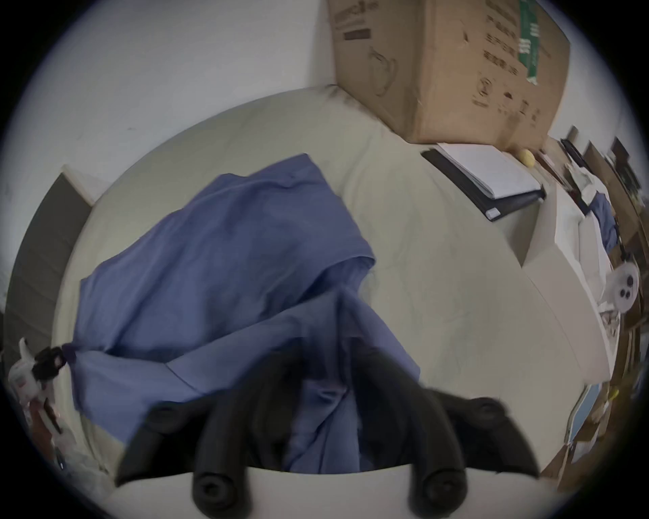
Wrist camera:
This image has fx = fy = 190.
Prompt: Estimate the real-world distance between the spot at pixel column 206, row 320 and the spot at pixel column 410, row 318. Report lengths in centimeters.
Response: In the real scene, the spot at pixel column 206, row 320 and the spot at pixel column 410, row 318 are separated by 18.0 centimeters, point to point.

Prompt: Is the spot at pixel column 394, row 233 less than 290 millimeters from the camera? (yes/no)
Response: yes

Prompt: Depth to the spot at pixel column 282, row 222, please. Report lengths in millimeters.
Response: The spot at pixel column 282, row 222 has a depth from the camera of 178 millimeters.

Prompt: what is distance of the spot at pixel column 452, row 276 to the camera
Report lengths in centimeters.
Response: In camera coordinates, the spot at pixel column 452, row 276 has a depth of 16.1 centimeters.

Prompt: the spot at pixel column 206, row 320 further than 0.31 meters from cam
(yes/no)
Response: no

